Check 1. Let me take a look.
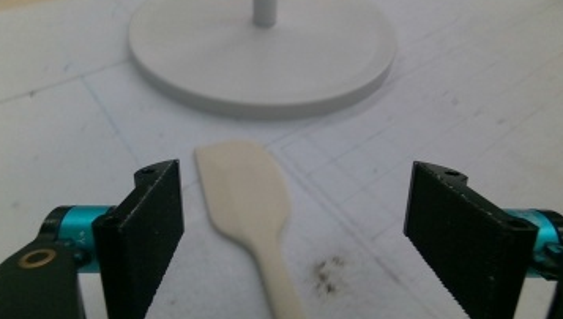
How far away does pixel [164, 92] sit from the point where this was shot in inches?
8.9 in
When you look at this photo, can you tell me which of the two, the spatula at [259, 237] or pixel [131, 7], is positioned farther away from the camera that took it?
Pixel [131, 7]
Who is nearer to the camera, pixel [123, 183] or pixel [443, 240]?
Pixel [443, 240]
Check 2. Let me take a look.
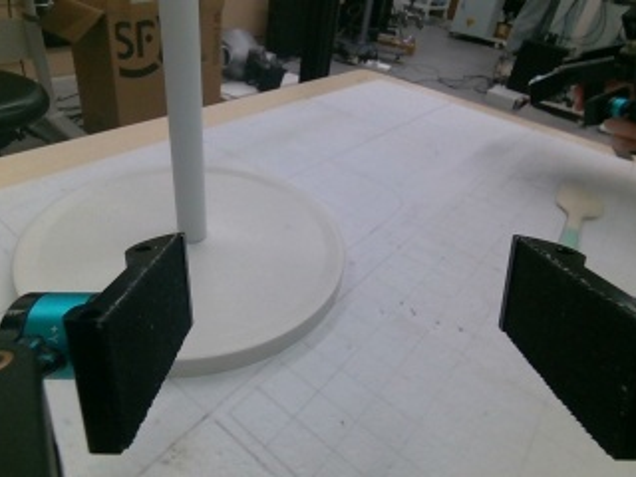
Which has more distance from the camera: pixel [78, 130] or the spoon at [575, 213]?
Pixel [78, 130]
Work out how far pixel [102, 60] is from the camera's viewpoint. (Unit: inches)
58.4 in
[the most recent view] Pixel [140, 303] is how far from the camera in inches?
3.1 in
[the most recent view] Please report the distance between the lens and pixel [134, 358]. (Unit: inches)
2.9 in
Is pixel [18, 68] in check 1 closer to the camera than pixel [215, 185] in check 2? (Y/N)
Y
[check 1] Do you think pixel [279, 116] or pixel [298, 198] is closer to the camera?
Pixel [298, 198]
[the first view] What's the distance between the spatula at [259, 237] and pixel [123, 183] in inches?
3.1 in
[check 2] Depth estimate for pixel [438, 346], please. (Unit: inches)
10.2 in
